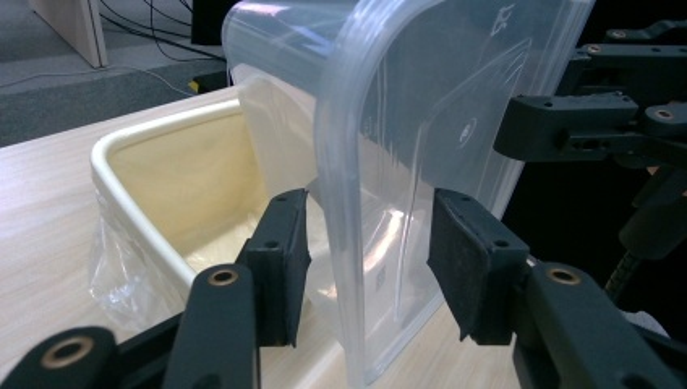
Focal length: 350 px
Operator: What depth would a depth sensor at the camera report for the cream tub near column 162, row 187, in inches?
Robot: 11.9 inches
